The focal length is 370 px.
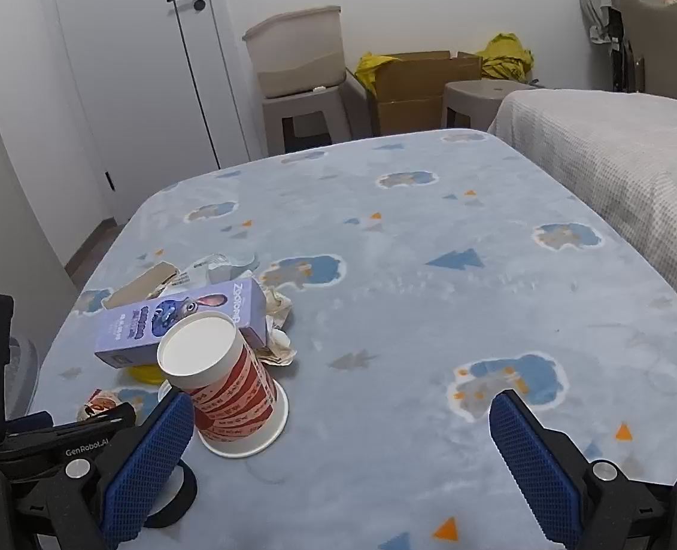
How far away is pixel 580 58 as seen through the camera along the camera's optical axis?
1228 mm

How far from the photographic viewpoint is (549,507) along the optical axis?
6.2 cm

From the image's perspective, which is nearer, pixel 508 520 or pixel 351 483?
pixel 508 520

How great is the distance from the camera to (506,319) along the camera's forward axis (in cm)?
27.5

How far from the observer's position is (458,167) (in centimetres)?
51.7

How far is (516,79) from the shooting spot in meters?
1.22

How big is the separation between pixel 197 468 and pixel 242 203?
0.40 meters

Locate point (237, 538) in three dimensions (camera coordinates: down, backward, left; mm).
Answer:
(155, -171, 61)

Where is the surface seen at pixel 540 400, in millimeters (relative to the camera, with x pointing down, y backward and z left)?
(84, -212, -137)

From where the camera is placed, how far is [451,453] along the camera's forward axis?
0.650ft

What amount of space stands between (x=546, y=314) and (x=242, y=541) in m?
0.28

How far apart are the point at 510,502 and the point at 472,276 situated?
206 millimetres

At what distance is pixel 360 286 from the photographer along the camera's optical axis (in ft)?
1.11

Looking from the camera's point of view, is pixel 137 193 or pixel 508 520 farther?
pixel 137 193

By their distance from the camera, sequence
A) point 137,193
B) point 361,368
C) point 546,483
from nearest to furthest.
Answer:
1. point 546,483
2. point 361,368
3. point 137,193

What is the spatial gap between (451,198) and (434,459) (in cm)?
33.3

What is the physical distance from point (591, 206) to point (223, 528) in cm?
53.8

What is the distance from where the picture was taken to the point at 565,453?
0.225 feet

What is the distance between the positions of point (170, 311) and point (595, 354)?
327 millimetres

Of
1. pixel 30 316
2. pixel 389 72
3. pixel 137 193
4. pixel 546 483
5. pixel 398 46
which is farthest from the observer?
pixel 137 193

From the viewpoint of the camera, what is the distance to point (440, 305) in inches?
11.87

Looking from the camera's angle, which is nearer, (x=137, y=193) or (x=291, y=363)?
(x=291, y=363)

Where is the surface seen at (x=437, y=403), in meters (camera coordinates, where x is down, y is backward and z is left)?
(0.085, -0.229, -0.066)
